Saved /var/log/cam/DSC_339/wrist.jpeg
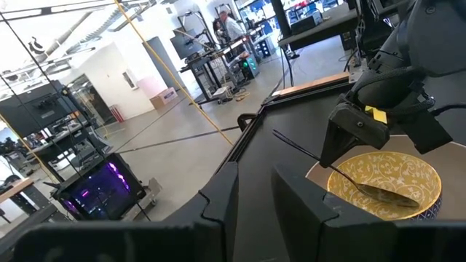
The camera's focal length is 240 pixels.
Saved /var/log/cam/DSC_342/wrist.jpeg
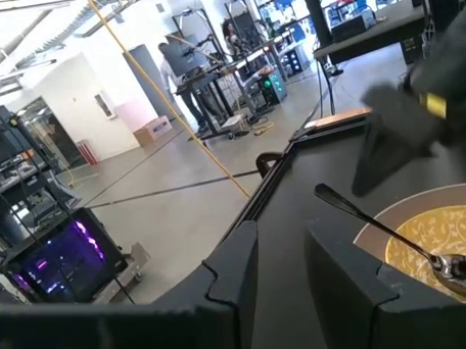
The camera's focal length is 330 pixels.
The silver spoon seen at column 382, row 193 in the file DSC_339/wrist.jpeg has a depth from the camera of 30 centimeters.
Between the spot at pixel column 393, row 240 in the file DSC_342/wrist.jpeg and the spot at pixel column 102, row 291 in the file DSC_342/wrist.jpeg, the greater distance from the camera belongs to the spot at pixel column 102, row 291 in the file DSC_342/wrist.jpeg.
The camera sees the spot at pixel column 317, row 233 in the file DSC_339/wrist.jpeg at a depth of 6 centimeters.
